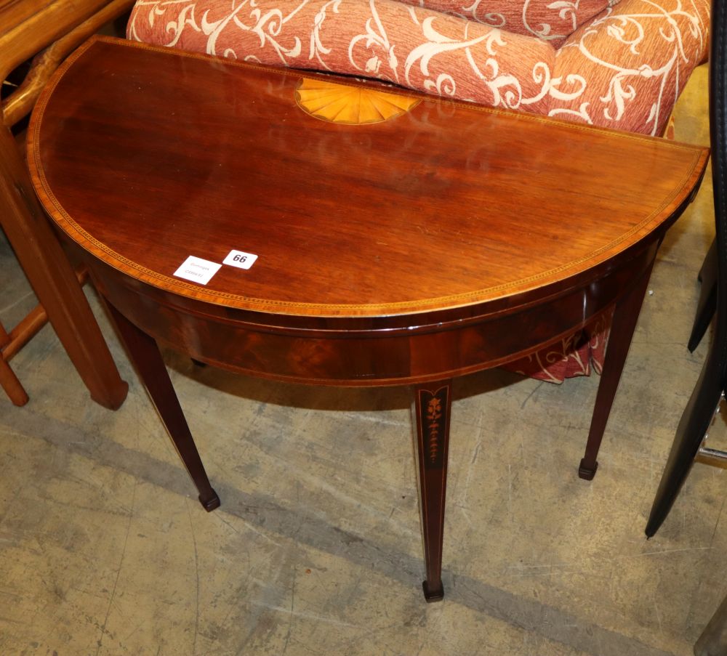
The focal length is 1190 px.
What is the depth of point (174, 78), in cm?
194.4
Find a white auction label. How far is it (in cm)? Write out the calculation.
Location: (198, 269)
Edges: (174, 272), (221, 267)
Size in the image = √((221 − 174)² + (272 − 267)²) = 47 px
Real size ≈ 6.2 cm
Depth = focal length × real size / size in the image = 1190 × 6.2 / 47 = 157.0 cm
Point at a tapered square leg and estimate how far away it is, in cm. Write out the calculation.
Location: (613, 367)
Edges: (584, 479), (654, 250)
Size in the image = √((654 − 584)² + (479 − 250)²) = 239 px
Real size ≈ 39.5 cm
Depth = focal length × real size / size in the image = 1190 × 39.5 / 239 = 196.7 cm
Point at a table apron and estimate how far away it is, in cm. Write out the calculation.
Location: (366, 347)
Edges: (126, 317), (610, 308)
Size in the image = √((610 − 126)² + (317 − 308)²) = 484 px
Real size ≈ 64.8 cm
Depth = focal length × real size / size in the image = 1190 × 64.8 / 484 = 159.3 cm
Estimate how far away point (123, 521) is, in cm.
219.3
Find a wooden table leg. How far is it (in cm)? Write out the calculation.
Location: (432, 476)
Edges: (432, 384), (432, 600)
Size in the image = 600 − 384 = 216 px
Real size ≈ 31.9 cm
Depth = focal length × real size / size in the image = 1190 × 31.9 / 216 = 175.7 cm
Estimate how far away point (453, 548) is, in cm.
211.6
